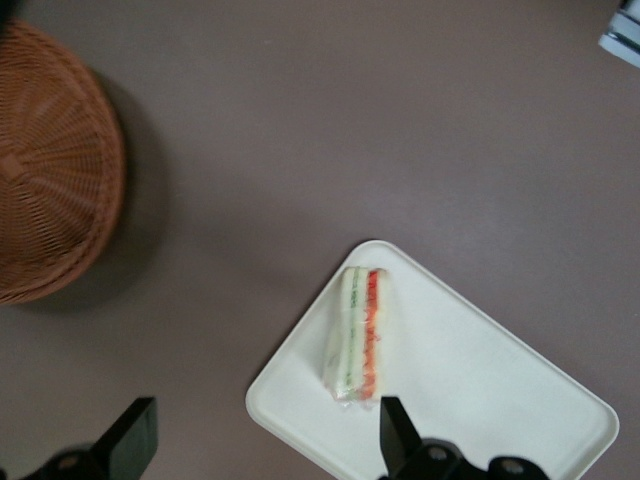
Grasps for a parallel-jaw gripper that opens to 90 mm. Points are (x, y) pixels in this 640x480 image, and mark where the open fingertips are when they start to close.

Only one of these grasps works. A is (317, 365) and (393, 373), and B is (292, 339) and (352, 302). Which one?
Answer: A

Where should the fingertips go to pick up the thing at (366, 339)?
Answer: [[323, 385], [388, 349]]

